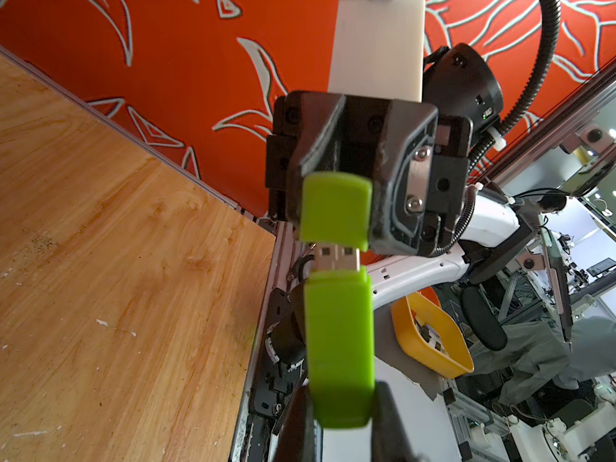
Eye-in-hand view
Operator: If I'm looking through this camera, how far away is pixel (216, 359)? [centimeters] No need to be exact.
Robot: roughly 44 centimeters
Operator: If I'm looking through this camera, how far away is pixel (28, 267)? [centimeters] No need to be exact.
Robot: roughly 37 centimeters
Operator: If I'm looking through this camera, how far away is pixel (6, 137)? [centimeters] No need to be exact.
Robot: roughly 44 centimeters
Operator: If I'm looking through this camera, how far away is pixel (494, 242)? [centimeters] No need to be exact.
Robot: roughly 41 centimeters
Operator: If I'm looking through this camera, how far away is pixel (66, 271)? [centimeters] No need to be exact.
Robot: roughly 39 centimeters
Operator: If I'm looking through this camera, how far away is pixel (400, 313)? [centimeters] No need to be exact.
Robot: roughly 75 centimeters
